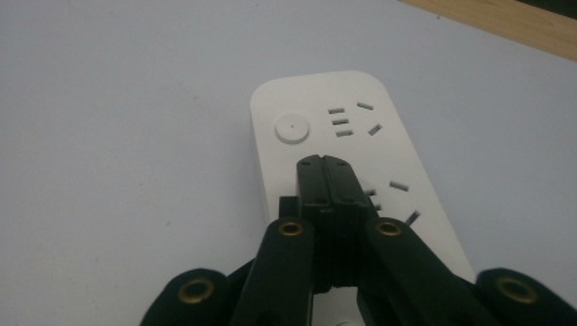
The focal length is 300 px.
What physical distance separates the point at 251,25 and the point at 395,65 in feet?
0.341

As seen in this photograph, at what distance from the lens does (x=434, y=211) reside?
0.371 ft

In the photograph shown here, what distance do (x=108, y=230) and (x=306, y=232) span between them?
0.110 metres

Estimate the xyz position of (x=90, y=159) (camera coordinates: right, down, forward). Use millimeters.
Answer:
(-101, -2, 150)

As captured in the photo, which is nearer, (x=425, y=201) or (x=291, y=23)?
(x=425, y=201)

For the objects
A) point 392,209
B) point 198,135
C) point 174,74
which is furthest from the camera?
point 174,74

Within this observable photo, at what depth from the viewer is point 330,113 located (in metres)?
0.136

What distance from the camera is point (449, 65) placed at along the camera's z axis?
20.2 cm

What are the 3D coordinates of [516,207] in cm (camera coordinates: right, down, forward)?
(11.9, 2.3, 15.3)

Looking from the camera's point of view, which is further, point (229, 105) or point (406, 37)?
point (406, 37)

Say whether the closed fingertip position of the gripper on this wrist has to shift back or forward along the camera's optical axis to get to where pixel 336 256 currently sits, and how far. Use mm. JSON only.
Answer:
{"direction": "back", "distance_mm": 41}

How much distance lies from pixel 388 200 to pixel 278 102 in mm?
64

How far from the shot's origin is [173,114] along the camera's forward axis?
0.547ft

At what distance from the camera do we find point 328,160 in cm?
9.2

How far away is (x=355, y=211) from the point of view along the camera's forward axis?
70mm

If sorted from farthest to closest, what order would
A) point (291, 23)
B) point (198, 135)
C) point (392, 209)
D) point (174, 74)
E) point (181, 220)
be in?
point (291, 23), point (174, 74), point (198, 135), point (181, 220), point (392, 209)

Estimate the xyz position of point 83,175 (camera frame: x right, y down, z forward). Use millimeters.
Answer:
(-101, 7, 145)

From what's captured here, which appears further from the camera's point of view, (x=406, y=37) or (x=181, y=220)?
(x=406, y=37)

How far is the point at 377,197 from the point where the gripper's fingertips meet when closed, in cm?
2.7

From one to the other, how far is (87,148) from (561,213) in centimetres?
24.8

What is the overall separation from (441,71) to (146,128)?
0.623ft

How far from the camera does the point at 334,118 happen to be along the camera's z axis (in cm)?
13.2

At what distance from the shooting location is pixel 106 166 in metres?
0.149

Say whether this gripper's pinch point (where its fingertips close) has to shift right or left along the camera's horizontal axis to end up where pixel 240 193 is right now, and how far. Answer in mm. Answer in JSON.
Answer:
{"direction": "left", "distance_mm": 32}

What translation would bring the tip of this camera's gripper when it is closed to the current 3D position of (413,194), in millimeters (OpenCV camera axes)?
(40, 6, 3)

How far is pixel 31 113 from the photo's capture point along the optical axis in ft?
0.529

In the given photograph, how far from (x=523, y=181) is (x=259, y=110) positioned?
0.486ft
